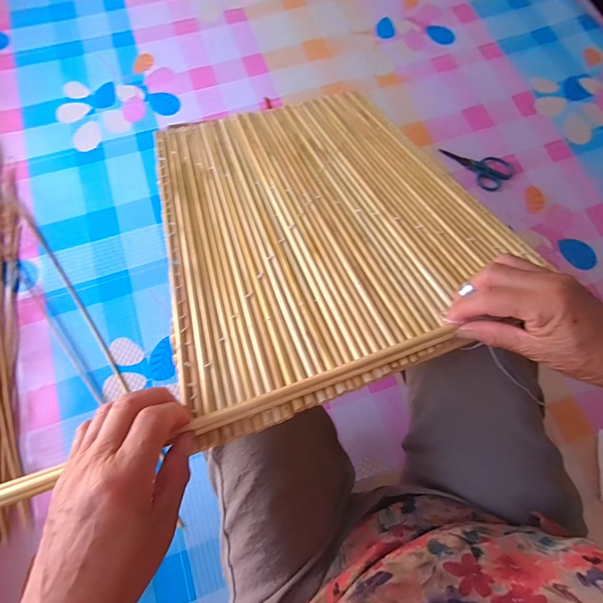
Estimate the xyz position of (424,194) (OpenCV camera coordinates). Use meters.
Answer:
(0.146, -0.127, 0.402)

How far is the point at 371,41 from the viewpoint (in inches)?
35.70

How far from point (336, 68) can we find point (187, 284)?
2.736 ft

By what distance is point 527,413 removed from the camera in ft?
1.02

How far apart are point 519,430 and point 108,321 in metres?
0.72

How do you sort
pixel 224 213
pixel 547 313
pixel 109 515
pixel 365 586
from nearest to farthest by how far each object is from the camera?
1. pixel 109 515
2. pixel 547 313
3. pixel 365 586
4. pixel 224 213

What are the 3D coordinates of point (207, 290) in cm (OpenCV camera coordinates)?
(-9.2, -1.1, 33.1)

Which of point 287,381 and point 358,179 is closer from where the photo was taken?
point 287,381

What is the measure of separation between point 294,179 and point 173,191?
0.15 metres

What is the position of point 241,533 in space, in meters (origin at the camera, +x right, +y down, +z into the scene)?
(-0.053, 0.208, 0.302)

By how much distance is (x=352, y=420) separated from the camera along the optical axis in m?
0.66

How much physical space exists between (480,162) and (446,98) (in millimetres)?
209

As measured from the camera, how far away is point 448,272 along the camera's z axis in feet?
1.08

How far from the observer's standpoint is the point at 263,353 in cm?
28.8

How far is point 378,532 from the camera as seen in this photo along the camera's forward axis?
32.2cm

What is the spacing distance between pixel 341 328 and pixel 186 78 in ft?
2.94

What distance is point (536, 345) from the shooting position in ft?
0.80

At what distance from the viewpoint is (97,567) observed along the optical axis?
17.1 cm

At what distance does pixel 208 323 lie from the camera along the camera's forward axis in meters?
0.31

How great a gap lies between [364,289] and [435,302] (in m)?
0.07

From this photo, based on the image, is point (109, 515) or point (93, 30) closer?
point (109, 515)

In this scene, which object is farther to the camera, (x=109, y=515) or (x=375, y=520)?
(x=375, y=520)

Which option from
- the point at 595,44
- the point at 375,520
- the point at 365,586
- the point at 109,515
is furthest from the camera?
the point at 595,44
